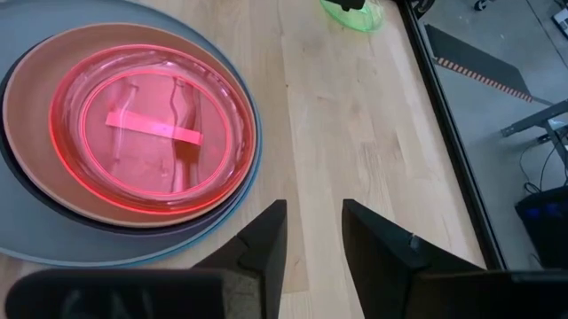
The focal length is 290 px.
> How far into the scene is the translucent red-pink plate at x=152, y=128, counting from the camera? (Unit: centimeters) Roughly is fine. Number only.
25
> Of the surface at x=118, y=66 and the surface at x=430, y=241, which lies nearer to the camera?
surface at x=118, y=66
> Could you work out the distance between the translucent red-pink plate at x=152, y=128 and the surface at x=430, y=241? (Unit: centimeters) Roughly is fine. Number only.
37
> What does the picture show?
A black gripper is over a light wooden table, with a translucent red-pink dish stacked on other round dishes to the left and a bright green item near the top.
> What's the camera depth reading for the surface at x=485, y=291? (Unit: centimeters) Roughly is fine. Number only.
4
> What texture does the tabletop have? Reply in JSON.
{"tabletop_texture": "wood grain"}
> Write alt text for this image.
Stacked round dishes on a wooden table, seen from a gripper's camera.
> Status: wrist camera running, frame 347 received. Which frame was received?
Frame 347 was received.
